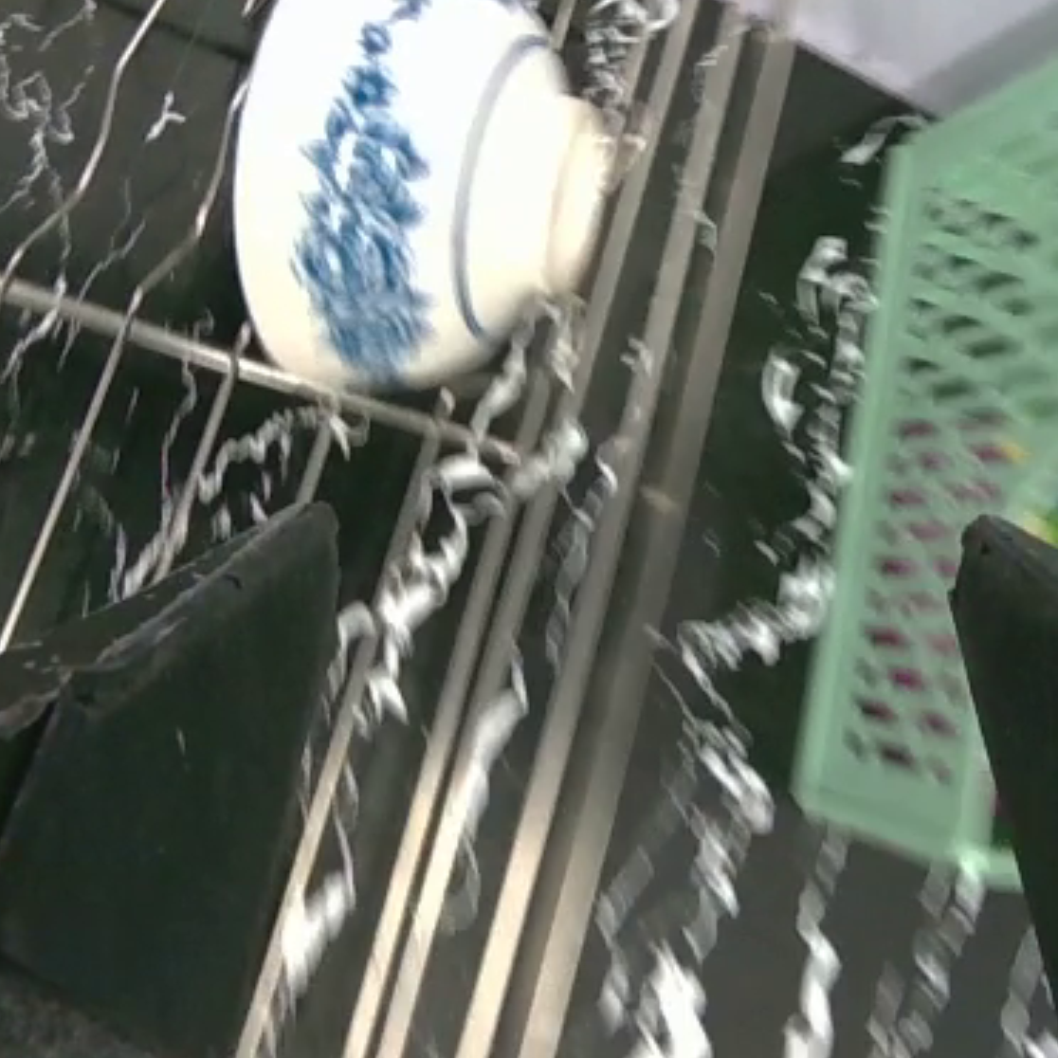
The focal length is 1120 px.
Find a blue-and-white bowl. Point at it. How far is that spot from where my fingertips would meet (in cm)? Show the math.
Where the fingertips would meet: pixel (635, 541), depth ≈ 14.9 cm
Blue-and-white bowl: pixel (419, 177), depth ≈ 23.6 cm
Ahead = object depth - fingertip depth = 23.6 - 14.9 = 8.7 cm
Right of the fingertips ≈ -4.7 cm
Down from the fingertips ≈ -6.6 cm
Straight-line distance = √(ahead² + right² + down²) = √(8.7² + (-4.7)² + (-6.6)²) = 11.9 cm
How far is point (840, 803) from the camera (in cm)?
37.4
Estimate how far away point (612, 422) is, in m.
0.383
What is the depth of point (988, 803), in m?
0.319
